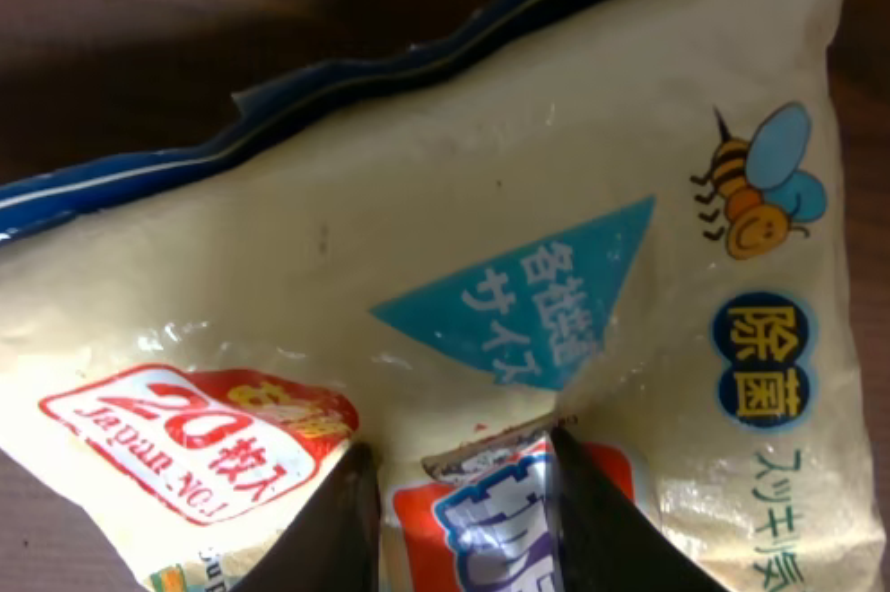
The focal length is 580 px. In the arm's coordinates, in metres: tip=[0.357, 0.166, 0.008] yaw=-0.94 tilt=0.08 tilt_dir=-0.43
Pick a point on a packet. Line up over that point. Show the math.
Packet: at (494, 241)
Where the gripper would land: (442, 487)
Offset right in the image ≈ 0.007 m
Offset up in the image ≈ 0.042 m
Image right, in the arm's axes = (cos(yaw), sin(yaw)) = (cos(-0.94), sin(-0.94)) = (0.590, -0.808)
Image up, in the arm's axes = (-sin(yaw), cos(yaw)) = (0.808, 0.590)
Move = offset right · image right + offset up · image up = 0.007 · (0.590, -0.808) + 0.042 · (0.808, 0.590) = (0.038, 0.019) m
New position = tip + move = (0.357, 0.166) + (0.038, 0.019) = (0.395, 0.185) m
Distance to move = √(0.038² + 0.019²) = 0.042 m
Lined up before moving (within 0.02 m)? 0.042 ≥ 0.02, so no
